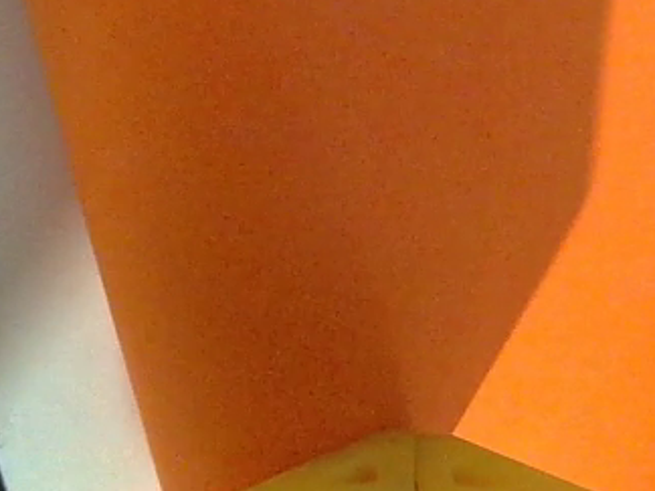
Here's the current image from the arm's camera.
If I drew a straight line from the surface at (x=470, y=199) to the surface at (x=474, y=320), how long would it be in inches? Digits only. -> 0.6
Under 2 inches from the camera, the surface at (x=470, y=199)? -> no
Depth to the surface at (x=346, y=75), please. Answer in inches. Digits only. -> 3.4
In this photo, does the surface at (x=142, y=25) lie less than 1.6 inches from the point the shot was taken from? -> no
